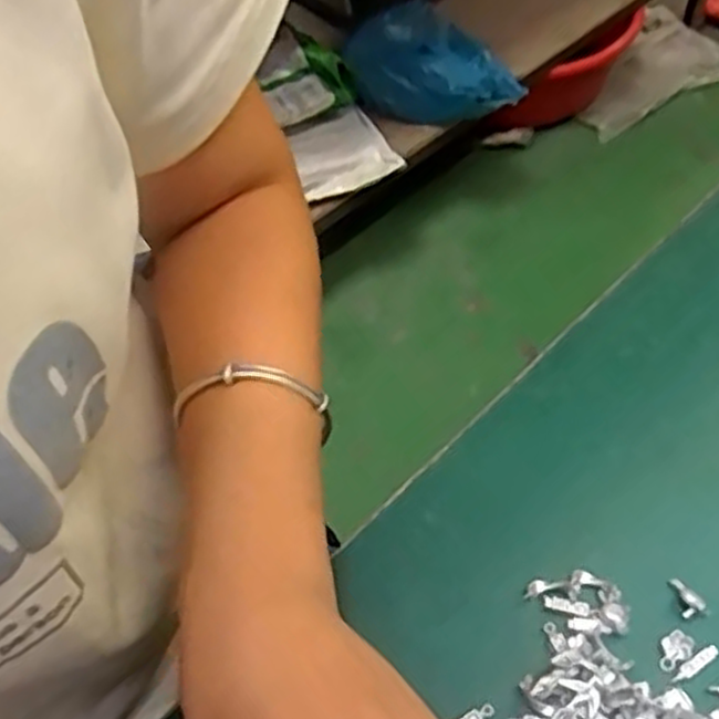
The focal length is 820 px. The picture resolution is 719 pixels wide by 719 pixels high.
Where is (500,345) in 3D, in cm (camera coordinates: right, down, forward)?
(22.3, -2.1, 130.6)

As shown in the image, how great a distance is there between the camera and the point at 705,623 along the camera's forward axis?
312 millimetres

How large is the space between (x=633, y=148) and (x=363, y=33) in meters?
0.632

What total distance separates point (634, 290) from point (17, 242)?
1.010 ft

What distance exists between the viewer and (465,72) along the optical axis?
4.054 ft

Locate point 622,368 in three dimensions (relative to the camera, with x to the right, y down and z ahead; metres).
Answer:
(0.124, 0.005, 0.389)

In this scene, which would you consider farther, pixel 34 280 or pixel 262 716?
pixel 262 716

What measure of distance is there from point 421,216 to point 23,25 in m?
1.280

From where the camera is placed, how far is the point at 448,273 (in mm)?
1353

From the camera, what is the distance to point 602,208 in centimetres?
155.9

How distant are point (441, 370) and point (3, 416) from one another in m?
1.084

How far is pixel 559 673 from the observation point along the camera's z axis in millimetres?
292

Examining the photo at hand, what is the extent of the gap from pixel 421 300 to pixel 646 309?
0.929m

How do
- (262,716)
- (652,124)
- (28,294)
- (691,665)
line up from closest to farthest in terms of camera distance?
(28,294)
(262,716)
(691,665)
(652,124)

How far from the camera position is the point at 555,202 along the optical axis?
5.062ft

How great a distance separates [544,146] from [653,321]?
123.3 cm

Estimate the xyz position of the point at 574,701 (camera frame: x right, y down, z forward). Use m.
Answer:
(0.077, 0.123, 0.288)

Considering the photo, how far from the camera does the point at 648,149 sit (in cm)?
161.2

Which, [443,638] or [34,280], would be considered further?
[443,638]

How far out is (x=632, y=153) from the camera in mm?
1600

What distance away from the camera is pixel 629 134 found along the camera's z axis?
160.7cm

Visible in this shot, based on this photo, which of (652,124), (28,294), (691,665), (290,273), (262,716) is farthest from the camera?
(652,124)
